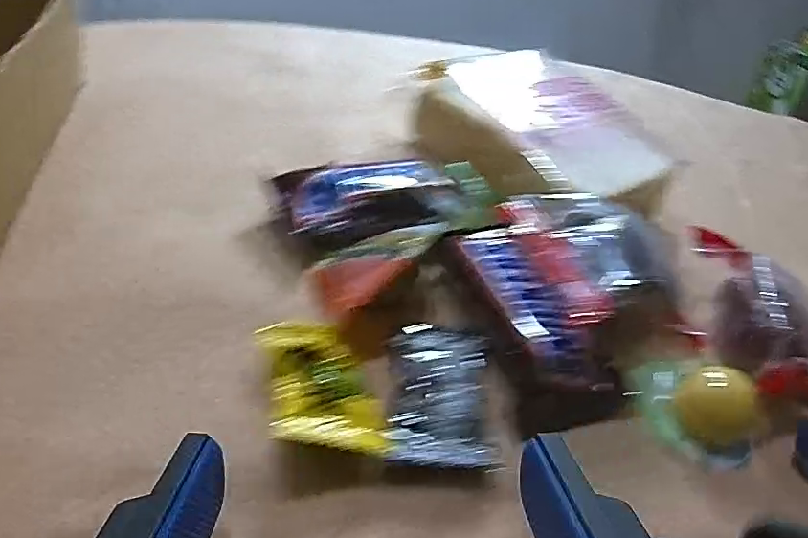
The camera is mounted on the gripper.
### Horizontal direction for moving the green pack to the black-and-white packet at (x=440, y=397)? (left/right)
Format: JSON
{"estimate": "left"}

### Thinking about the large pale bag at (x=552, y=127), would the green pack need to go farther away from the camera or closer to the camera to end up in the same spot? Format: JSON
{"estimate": "closer"}

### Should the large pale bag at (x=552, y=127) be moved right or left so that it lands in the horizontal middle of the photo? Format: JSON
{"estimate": "left"}

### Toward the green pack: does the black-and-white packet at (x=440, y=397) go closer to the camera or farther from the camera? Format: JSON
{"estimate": "farther"}

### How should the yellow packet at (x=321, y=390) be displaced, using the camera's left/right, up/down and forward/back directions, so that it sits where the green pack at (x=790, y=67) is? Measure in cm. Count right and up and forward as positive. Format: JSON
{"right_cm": 74.7, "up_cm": 41.3, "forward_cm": 63.0}

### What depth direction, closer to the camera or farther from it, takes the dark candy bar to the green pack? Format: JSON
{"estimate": "farther"}

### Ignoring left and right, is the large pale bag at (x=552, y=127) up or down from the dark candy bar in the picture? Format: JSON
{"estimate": "up"}

